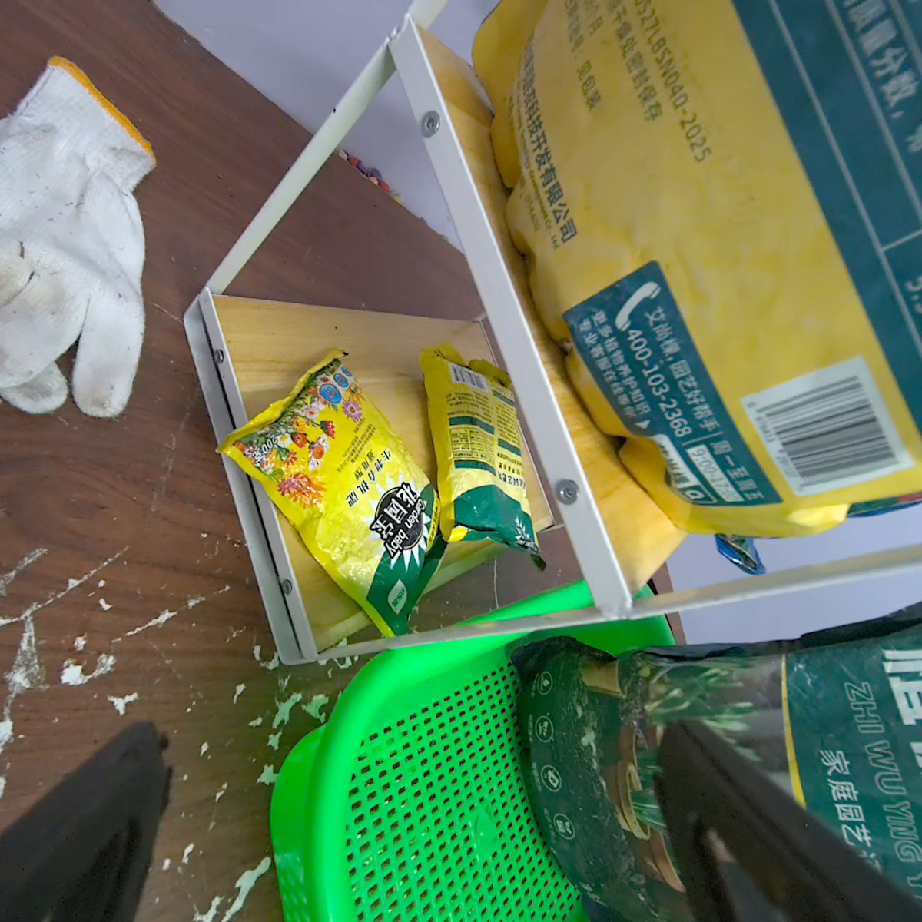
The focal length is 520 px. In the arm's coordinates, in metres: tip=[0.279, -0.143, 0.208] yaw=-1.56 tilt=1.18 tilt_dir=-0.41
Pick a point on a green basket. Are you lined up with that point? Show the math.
Green basket: at (406, 834)
Where the gripper would land if lowered vertically: (76, 769)
Error right in the picture ≈ 0.182 m
Error up in the picture ≈ -0.028 m
Picture right, in the arm's axes = (cos(yaw), sin(yaw)) = (cos(-1.56), sin(-1.56)) = (0.011, -1.000)
Picture up, in the arm's axes = (-sin(yaw), cos(yaw)) = (1.000, 0.011)
Move = error right * picture right + error up * picture up = 0.182 * (0.011, -1.000) + (-0.028) * (1.000, 0.011) = (-0.026, -0.182) m
New position = tip + move = (0.279, -0.143) + (-0.026, -0.182) = (0.253, -0.325) m
Distance to move = sqrt((-0.026)^2 + (-0.182)^2) = 0.184 m
Lined up (within 0.02 m)? 0.184 >= 0.02, so no
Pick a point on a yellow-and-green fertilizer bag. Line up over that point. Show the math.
Yellow-and-green fertilizer bag: at (323, 452)
Where the gripper would land if lowered vertically: (76, 769)
Error right in the picture ≈ 0.064 m
Error up in the picture ≈ 0.140 m
Picture right, in the arm's axes = (cos(yaw), sin(yaw)) = (cos(-1.56), sin(-1.56)) = (0.011, -1.000)
Picture up, in the arm's axes = (-sin(yaw), cos(yaw)) = (1.000, 0.011)
Move = error right * picture right + error up * picture up = 0.064 * (0.011, -1.000) + 0.140 * (1.000, 0.011) = (0.141, -0.062) m
New position = tip + move = (0.279, -0.143) + (0.141, -0.062) = (0.420, -0.205) m
Distance to move = sqrt(0.141^2 + (-0.062)^2) = 0.154 m
Lined up to begin with (within 0.02 m)? 0.154 >= 0.02, so no
